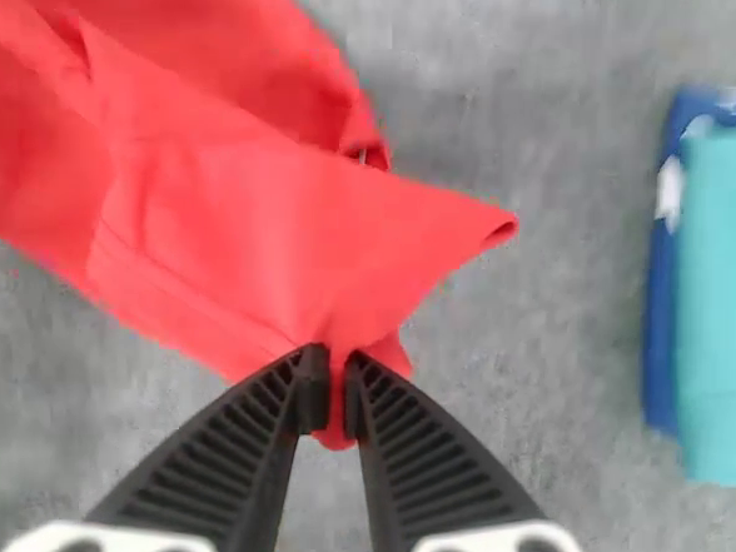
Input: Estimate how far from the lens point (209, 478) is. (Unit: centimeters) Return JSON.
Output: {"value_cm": 9.0}
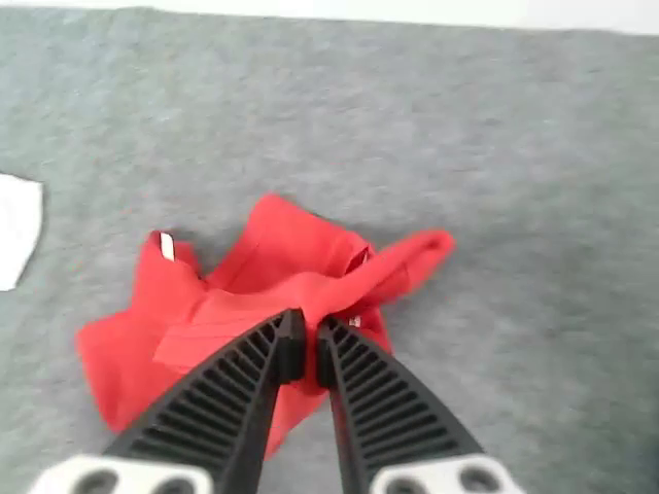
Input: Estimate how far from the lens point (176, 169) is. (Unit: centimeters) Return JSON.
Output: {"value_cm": 40.0}
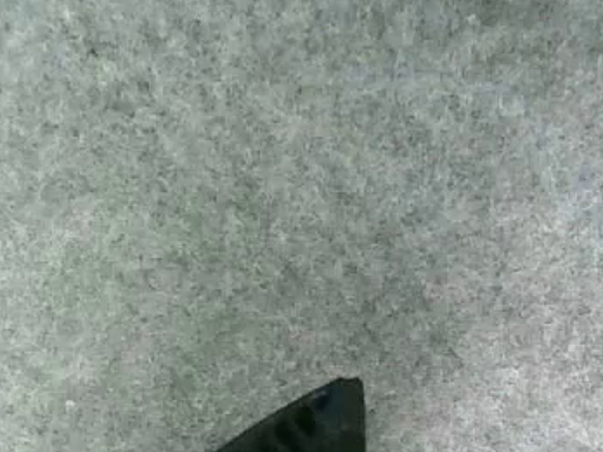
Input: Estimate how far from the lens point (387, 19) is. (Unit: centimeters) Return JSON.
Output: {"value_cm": 17.3}
